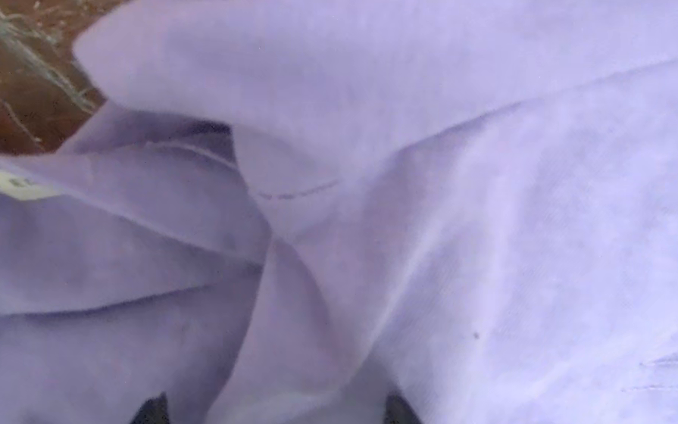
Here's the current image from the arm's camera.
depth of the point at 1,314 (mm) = 104
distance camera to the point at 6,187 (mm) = 101
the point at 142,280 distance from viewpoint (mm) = 107
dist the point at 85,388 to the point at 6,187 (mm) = 43
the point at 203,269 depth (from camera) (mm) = 110
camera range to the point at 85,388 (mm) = 106
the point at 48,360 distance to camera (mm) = 106
